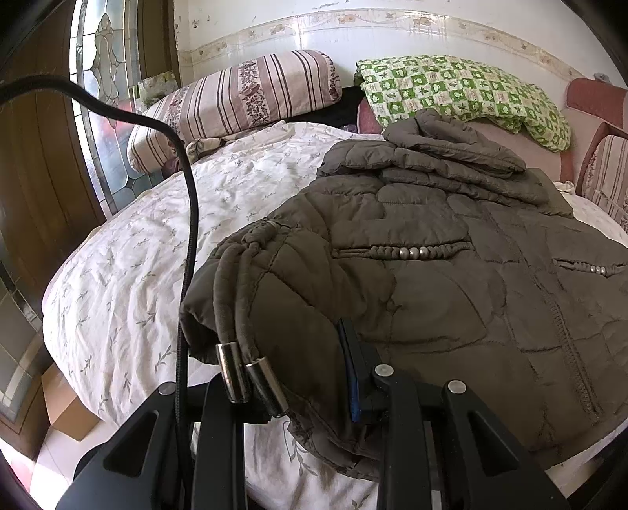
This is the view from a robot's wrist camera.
So how far away from us is the striped pillow near (236, 98) in this picture? No need to be exact. If something is missing from the image, reply 'skip'. -> approximately 23 inches
Do you have the floral bedsheet in sight? True or false? -> true
